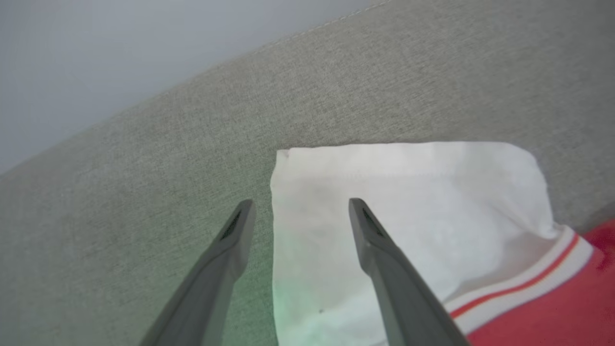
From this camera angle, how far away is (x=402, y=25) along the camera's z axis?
170 mm

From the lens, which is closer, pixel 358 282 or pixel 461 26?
pixel 358 282

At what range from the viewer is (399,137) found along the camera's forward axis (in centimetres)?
14.6

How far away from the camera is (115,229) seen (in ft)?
0.486

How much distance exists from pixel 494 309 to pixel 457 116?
0.108m

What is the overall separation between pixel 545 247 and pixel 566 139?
7.1cm

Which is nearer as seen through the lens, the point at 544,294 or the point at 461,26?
the point at 544,294

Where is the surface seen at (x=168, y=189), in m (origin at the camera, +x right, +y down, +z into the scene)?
(-0.088, 0.015, 0.151)

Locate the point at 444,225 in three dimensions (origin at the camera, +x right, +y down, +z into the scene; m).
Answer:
(0.078, 0.033, 0.131)

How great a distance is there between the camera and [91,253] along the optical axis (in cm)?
14.6

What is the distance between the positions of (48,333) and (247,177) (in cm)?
16.3

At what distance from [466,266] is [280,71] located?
0.164 meters

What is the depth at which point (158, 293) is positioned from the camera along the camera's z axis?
5.37 inches

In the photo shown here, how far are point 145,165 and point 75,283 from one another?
0.283 ft

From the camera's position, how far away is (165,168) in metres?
0.155

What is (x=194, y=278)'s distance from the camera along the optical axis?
6.6 centimetres

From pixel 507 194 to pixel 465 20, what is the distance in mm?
128

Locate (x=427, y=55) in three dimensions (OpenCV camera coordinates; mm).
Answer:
(83, -76, 159)

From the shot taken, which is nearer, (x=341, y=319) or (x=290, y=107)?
(x=341, y=319)

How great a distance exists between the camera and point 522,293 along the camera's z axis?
0.115 m

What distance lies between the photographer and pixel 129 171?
0.157 m
